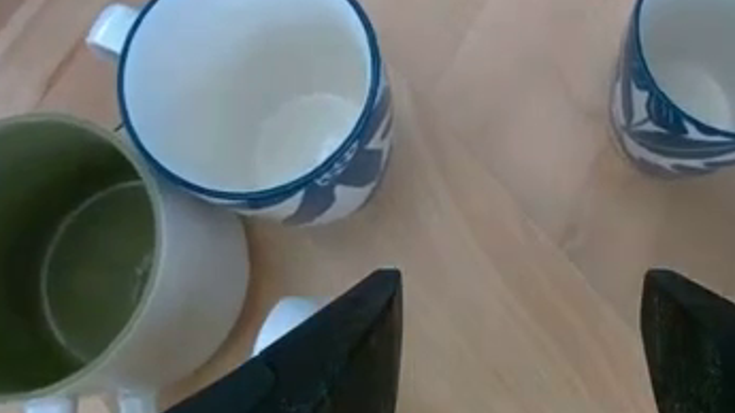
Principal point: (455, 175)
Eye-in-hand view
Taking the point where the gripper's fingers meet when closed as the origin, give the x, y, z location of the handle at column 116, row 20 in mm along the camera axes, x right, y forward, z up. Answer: -133, 140, 76
